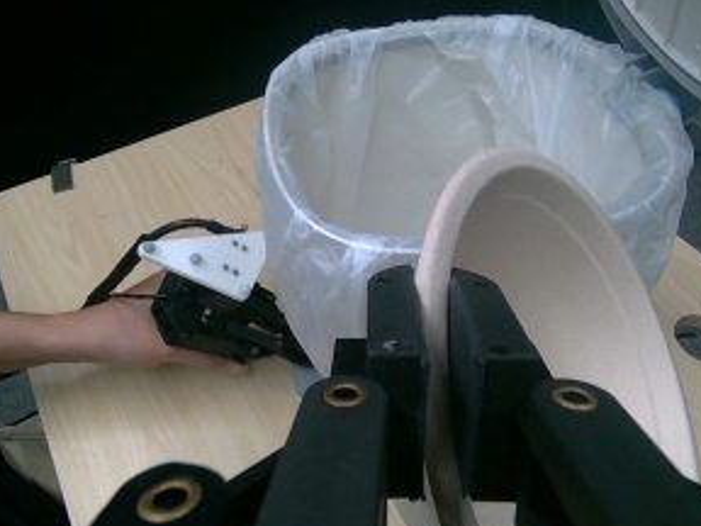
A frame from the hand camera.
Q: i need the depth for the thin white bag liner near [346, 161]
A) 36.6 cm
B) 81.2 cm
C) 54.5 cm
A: A) 36.6 cm
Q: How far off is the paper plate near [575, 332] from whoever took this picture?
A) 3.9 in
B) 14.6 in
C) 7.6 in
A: C) 7.6 in
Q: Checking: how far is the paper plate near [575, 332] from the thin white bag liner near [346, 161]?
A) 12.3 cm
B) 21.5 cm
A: B) 21.5 cm
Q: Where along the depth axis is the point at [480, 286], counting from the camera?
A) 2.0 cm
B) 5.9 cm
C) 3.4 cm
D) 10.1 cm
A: D) 10.1 cm
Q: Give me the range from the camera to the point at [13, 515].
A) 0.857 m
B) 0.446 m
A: B) 0.446 m
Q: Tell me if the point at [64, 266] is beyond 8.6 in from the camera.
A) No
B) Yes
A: B) Yes
